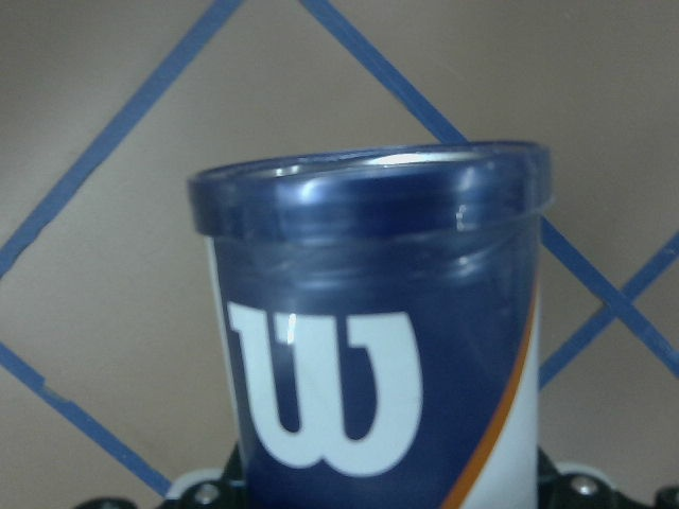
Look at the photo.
<question>Give the depth of the spot at (260, 293) relative to the camera. A rough figure will do. Tell me briefly.</question>
<answer>Close to 5 inches.</answer>
<question>From where this photo was taken, how far away is the spot at (619, 136)? A rough figure will do. Tell me briefly.</question>
<answer>10 inches or so.</answer>
<question>The spot at (206, 352) — depth? A rough figure will do. Answer in a sentence.</question>
<answer>I'd estimate 10 inches.</answer>
